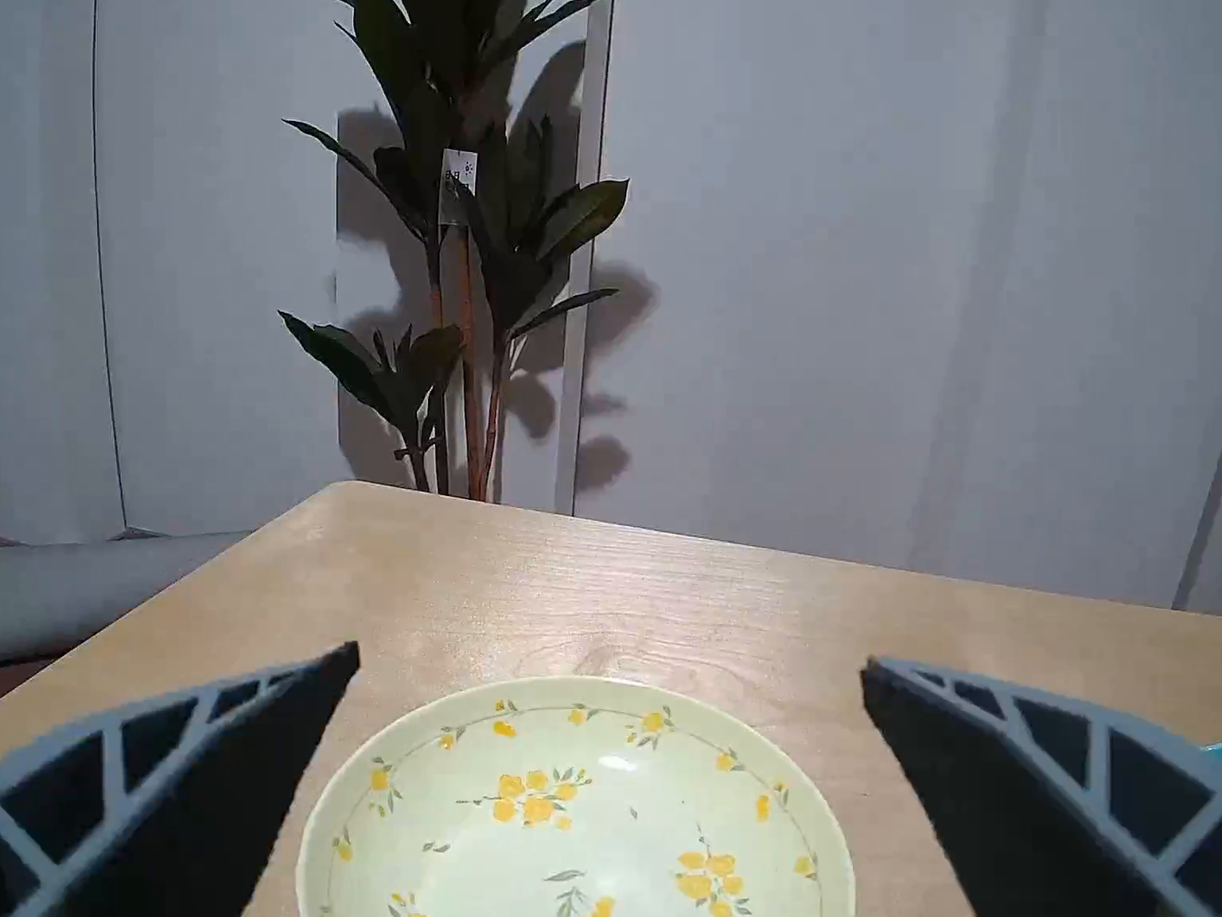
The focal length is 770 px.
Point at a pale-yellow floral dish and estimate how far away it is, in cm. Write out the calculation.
Location: (577, 897)
Opposite edges: (297, 895), (854, 895)
Apparent size = 854 - 297 = 557 px
Real size ≈ 17.3 cm
Distance from the camera = focal length · real size / apparent size = 770 · 17.3 / 557 = 23.9 cm
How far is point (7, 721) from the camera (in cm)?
30.9
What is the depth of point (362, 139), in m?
1.53
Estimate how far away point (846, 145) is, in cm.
151.1
